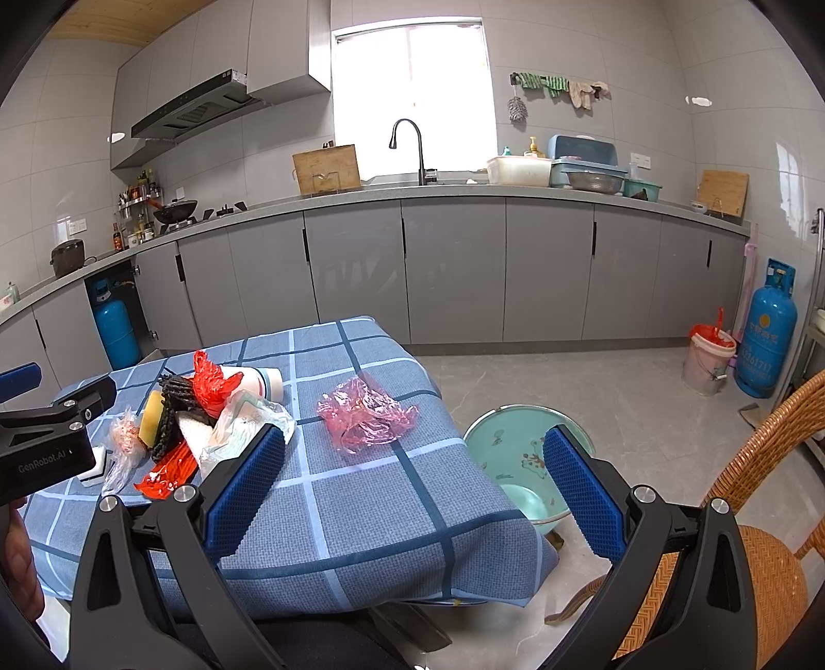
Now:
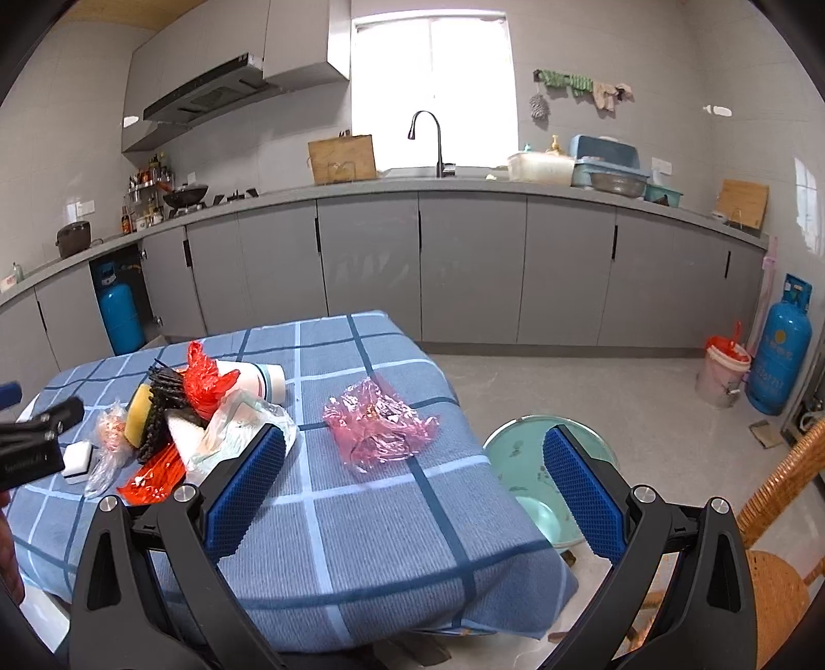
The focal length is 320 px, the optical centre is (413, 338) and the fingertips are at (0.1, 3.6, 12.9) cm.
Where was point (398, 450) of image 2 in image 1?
[383, 436]
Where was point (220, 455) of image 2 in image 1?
[228, 448]
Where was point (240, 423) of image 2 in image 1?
[244, 419]
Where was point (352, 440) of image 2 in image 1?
[342, 429]
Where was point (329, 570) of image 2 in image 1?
[326, 539]
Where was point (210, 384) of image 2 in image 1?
[217, 385]
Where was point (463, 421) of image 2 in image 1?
[443, 410]
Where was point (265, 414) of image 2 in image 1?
[266, 411]
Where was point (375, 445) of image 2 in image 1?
[363, 433]
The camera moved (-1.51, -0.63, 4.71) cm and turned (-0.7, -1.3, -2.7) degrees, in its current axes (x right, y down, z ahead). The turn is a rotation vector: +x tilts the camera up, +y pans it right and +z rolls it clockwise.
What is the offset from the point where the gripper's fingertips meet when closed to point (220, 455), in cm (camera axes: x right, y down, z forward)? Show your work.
In image 1: (228, 448)
Lens distortion: too large to triangulate
Depth ~ 24.4 cm
Right of the camera ~ -18.0 cm
Down from the camera ~ 10.9 cm
Offset = (right, down, depth) - fingertips = (-18.0, 10.9, 24.4) - (0.1, 3.6, 12.9) = (-18.1, 7.3, 11.5) cm
Between the fingers? no
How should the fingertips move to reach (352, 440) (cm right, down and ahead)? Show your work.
In image 1: (342, 429)
Lens distortion: small
Without the rotation = (342, 429) rotated by (0.7, 1.3, 2.7) degrees = (346, 421)
Disparity in y = 421 - 440 = -19 px
Pixels from centre = 421 - 338 = 83 px
Depth = (focal length * move down - pixels from centre * move ahead) / disparity = (320 * (-0.63) - 83 * 4.71) / (-19) = (-201.6 - 390.93) / (-19) = -592.53 / (-19) = 31.2 cm
Right of the camera ~ -6.2 cm
Down from the camera ~ 10.5 cm
Offset = (right, down, depth) - fingertips = (-6.2, 10.5, 31.2) - (0.1, 3.6, 12.9) = (-6.3, 6.9, 18.3) cm
Between the fingers? no
